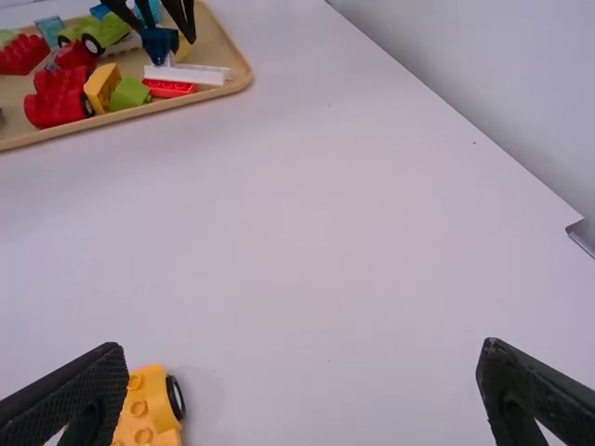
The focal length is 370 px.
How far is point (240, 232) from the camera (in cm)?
31.6
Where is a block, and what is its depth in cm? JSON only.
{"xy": [131, 93], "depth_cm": 40.3}
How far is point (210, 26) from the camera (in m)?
0.541
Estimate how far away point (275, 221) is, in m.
0.324
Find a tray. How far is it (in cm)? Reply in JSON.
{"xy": [214, 48], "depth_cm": 50.1}
